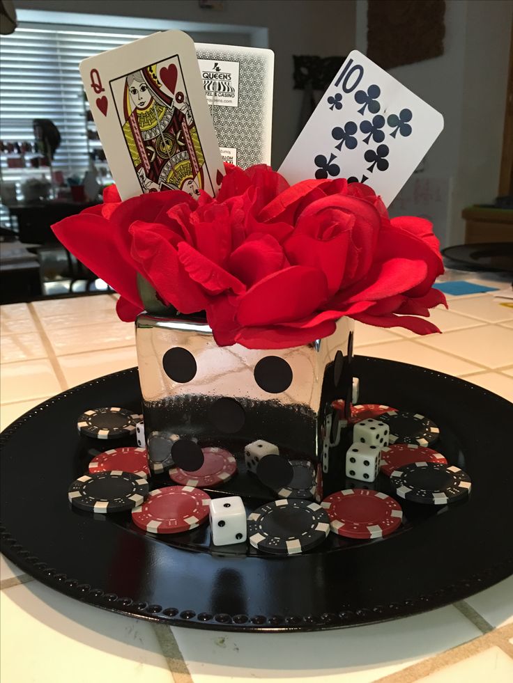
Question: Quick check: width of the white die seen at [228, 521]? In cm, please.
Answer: roughly 1.7 centimetres

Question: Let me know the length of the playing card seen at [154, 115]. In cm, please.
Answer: roughly 8.3 centimetres

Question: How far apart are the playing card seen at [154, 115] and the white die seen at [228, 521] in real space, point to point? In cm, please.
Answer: roughly 20.3 centimetres

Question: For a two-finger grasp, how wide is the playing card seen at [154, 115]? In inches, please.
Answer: roughly 2.2 inches

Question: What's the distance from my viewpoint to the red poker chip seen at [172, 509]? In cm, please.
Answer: roughly 44.0 centimetres

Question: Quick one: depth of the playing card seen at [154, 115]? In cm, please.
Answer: roughly 44.9 centimetres

